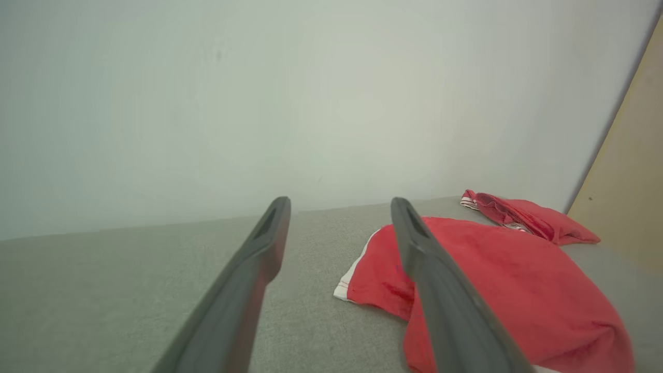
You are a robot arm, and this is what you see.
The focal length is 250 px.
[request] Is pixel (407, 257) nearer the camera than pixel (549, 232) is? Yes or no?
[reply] Yes
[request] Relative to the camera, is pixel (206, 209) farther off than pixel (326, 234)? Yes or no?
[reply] Yes
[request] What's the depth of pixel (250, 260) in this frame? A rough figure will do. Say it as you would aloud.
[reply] Eight centimetres
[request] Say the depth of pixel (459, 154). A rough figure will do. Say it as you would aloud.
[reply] Seventy-six centimetres
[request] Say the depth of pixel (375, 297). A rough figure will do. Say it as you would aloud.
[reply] Twenty-five centimetres
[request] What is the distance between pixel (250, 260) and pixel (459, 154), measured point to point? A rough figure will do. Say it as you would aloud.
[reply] Eighty-two centimetres
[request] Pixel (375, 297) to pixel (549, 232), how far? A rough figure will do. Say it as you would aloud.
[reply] Thirty-five centimetres
